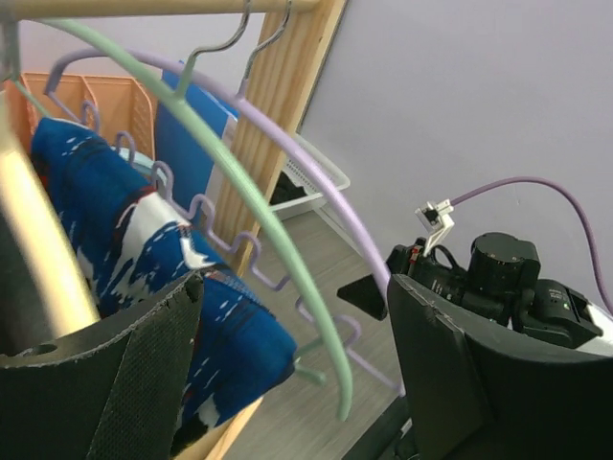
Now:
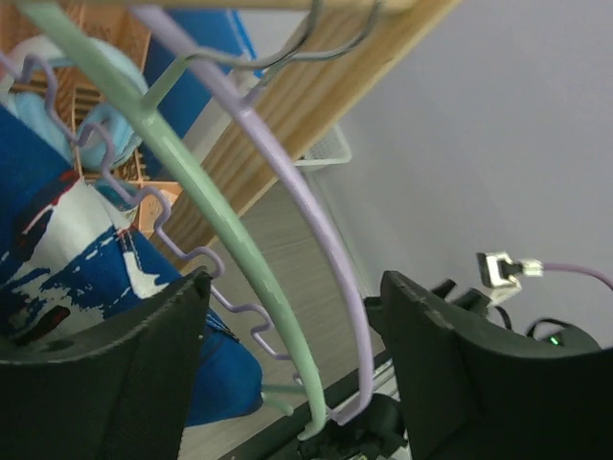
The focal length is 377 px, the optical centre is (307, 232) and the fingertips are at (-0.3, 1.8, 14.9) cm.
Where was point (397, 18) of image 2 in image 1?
[313, 12]
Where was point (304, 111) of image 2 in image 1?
[280, 103]
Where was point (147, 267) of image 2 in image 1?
[199, 250]
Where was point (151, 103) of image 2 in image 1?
[180, 93]
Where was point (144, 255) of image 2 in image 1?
[198, 243]
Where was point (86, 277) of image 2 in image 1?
[155, 254]
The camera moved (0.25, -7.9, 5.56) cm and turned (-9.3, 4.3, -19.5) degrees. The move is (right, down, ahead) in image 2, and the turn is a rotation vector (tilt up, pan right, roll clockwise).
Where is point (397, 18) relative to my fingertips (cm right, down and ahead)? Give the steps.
In image 1: (313, 12)
Lens distortion: small
With the camera's turn undone = (313, 12) rotated by (9.3, -4.3, 19.5) degrees = (377, -64)
Disparity in y = -64 − 18 = -82 px
Pixels from centre = -64 − 232 = -296 px
Depth = (focal length × move down − pixels from centre × move ahead) / disparity = (377 × (-7.9) − (-296) × 5.56) / (-82) = (-2978.3 − (-1645.76)) / (-82) = -1332.54 / (-82) = 16.3 cm
Right of the camera = (x − centre x) × depth / focal length = (397 − 307) × 16.3 / 377 = 3.9 cm
Down from the camera = (y − centre y) × depth / focal length = (18 − 232) × 16.3 / 377 = -9.3 cm
Offset = (right, down, depth) − fingertips = (3.9, -9.3, 16.3) − (-0.3, 1.8, 14.9) = (4.2, -11.1, 1.4) cm
Is that point where the fingertips would close? no
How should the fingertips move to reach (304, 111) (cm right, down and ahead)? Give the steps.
In image 1: (280, 103)
Lens distortion: small
With the camera's turn undone = (280, 103) rotated by (9.3, -4.3, 19.5) degrees = (308, 24)
Disparity in y = 24 − 111 = -87 px
Pixels from centre = 24 − 232 = -208 px
Depth = (focal length × move down − pixels from centre × move ahead) / disparity = (377 × (-7.9) − (-208) × 5.56) / (-87) = (-2978.3 − (-1156.48)) / (-87) = -1821.82 / (-87) = 20.9 cm
Right of the camera = (x − centre x) × depth / focal length = (304 − 307) × 20.9 / 377 = -0.2 cm
Down from the camera = (y − centre y) × depth / focal length = (111 − 232) × 20.9 / 377 = -6.7 cm
Offset = (right, down, depth) − fingertips = (-0.2, -6.7, 20.9) − (-0.3, 1.8, 14.9) = (0.1, -8.5, 6.0) cm
Is that point where the fingertips would close? no
